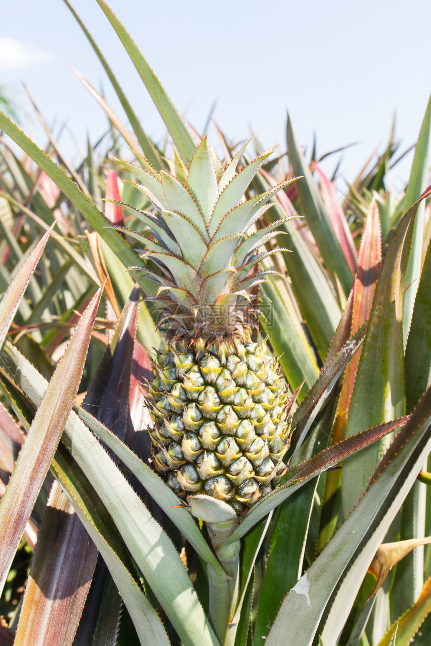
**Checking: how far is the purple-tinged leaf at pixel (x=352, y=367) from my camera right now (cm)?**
45.3 centimetres

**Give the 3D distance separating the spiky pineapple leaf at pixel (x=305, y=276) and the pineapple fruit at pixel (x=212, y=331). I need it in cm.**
24.4 centimetres

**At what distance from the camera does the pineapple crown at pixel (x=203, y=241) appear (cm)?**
37.3 centimetres

